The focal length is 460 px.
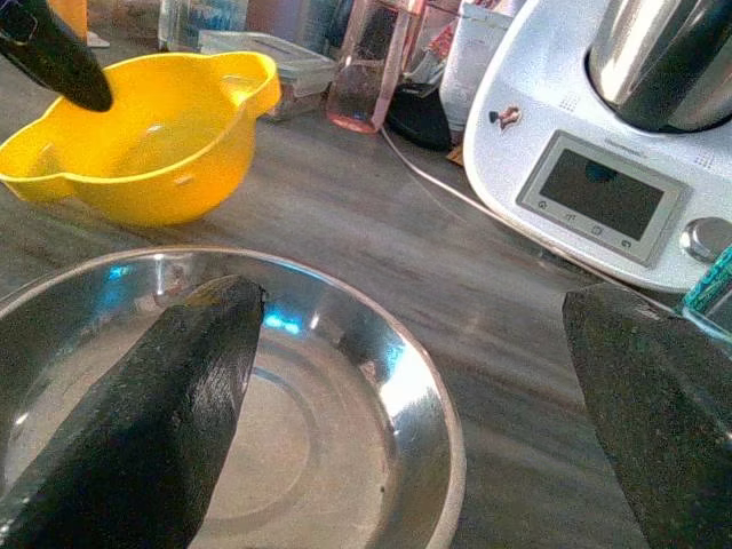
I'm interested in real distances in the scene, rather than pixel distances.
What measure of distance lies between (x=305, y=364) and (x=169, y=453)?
0.140 meters

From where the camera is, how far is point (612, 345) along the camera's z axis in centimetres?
8.2

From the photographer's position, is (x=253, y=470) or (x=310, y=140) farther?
(x=310, y=140)

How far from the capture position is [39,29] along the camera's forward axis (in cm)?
21.3

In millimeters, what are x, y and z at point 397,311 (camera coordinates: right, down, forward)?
(18, 27, 270)

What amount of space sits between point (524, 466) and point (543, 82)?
36.6 centimetres

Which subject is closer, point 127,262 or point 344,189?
point 127,262

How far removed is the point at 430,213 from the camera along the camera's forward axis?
1.361 ft

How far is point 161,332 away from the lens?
7.1cm

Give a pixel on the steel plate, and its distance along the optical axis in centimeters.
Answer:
[331,446], 17.3 centimeters

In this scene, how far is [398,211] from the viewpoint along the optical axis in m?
0.397

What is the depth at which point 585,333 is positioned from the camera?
92 millimetres

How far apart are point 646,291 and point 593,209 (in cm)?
8.1

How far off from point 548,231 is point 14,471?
378mm

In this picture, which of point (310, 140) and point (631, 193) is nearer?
point (631, 193)

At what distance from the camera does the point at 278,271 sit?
212 millimetres

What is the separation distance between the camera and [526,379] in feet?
0.843

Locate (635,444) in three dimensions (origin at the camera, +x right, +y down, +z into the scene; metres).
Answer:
(0.044, 0.029, 0.075)
